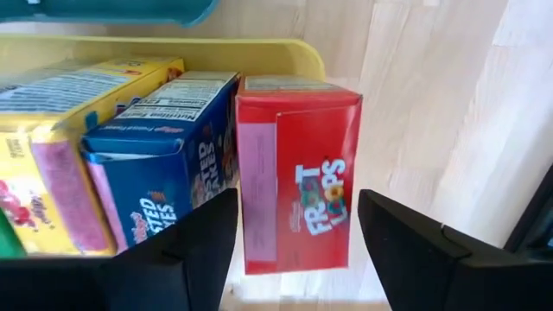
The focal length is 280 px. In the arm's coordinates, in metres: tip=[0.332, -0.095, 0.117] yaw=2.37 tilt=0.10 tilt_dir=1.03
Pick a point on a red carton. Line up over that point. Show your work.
Red carton: pixel (297, 173)
Spot straight below the gripper: (302, 202)
Error right in the picture ≈ -0.003 m
Error up in the picture ≈ 0.013 m
Picture right, in the arm's axes = (cos(yaw), sin(yaw)) = (cos(2.37), sin(2.37)) = (-0.717, 0.697)
Picture up, in the arm's axes = (-sin(yaw), cos(yaw)) = (-0.697, -0.717)
Move = error right × picture right + error up × picture up = -0.003 × (-0.717, 0.697) + 0.013 × (-0.697, -0.717) = (-0.007, -0.011) m
Goal = tip + move = (0.332, -0.095) + (-0.007, -0.011) = (0.325, -0.106) m
Distance to move = √((-0.007)² + (-0.011)²) = 0.013 m
Lined up before the move (within 0.02 m)? 0.013 < 0.02, so yes
